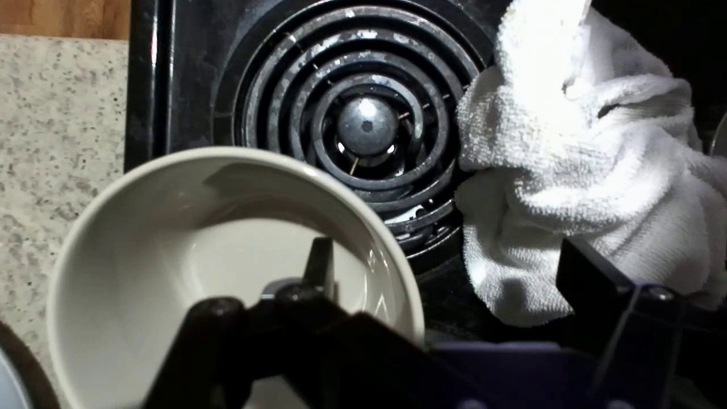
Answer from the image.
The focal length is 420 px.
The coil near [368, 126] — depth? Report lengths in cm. Approx. 25.2 cm.
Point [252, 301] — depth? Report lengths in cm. Approx. 23.9 cm.
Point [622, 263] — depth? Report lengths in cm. Approx. 18.6 cm.
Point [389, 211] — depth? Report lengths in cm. Approx. 25.2 cm.
